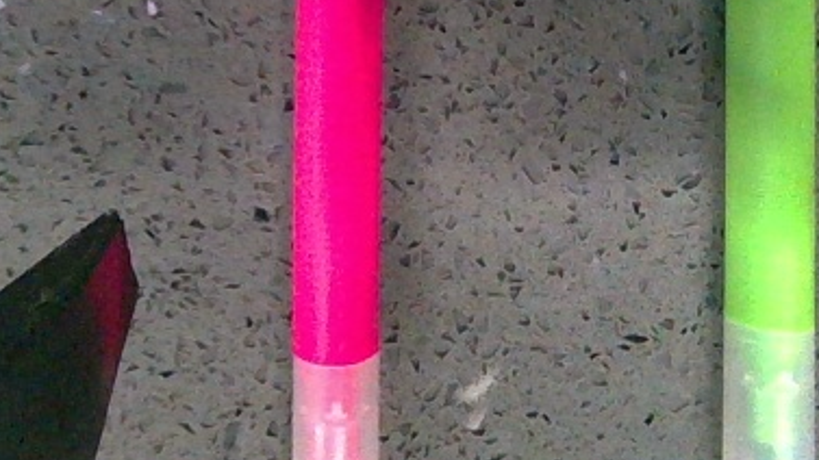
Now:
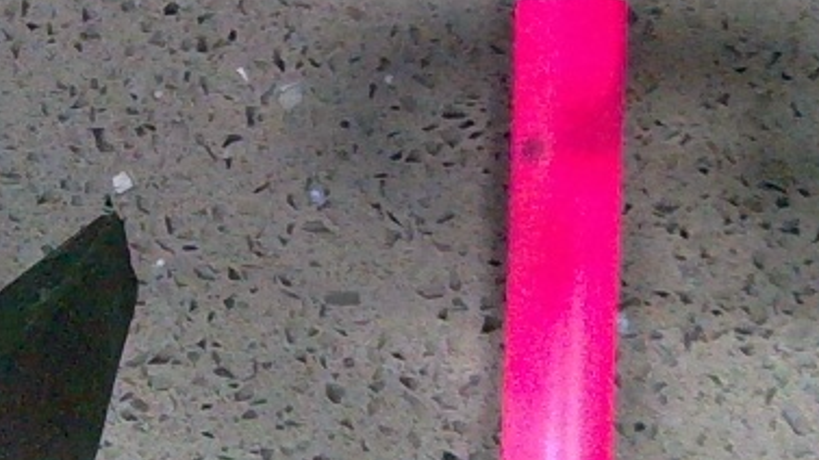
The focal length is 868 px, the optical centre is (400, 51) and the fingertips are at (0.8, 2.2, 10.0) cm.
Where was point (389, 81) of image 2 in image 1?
out of view
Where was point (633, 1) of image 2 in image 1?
out of view
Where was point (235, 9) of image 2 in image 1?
out of view
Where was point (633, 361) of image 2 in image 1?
[404, 130]
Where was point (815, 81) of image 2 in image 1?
out of view
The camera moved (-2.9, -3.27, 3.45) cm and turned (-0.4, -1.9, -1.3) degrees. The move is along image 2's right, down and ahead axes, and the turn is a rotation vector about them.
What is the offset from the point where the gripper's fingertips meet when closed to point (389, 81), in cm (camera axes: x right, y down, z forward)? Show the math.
Match in image 1: out of view, so can't triangulate
Depth by eye ≈ 13.3 cm
Right of the camera = (x - centre x) * depth / focal length = (389 - 400) * 13.3 / 868 = -0.2 cm
Down from the camera = (y - centre y) * depth / focal length = (81 - 51) * 13.3 / 868 = 0.5 cm
Offset = (right, down, depth) - fingertips = (-0.2, 0.5, 13.3) - (0.8, 2.2, 10.0) = (-1.0, -1.7, 3.3) cm
Between the fingers? no
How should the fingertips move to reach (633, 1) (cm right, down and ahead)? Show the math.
Match in image 1: out of view, so can't triangulate
Depth by eye ≈ 13.2 cm
Right of the camera = (x - centre x) * depth / focal length = (633 - 400) * 13.2 / 868 = 3.5 cm
Down from the camera = (y - centre y) * depth / focal length = (1 - 51) * 13.2 / 868 = -0.8 cm
Offset = (right, down, depth) - fingertips = (3.5, -0.8, 13.2) - (0.8, 2.2, 10.0) = (2.7, -3.0, 3.2) cm
Between the fingers? no
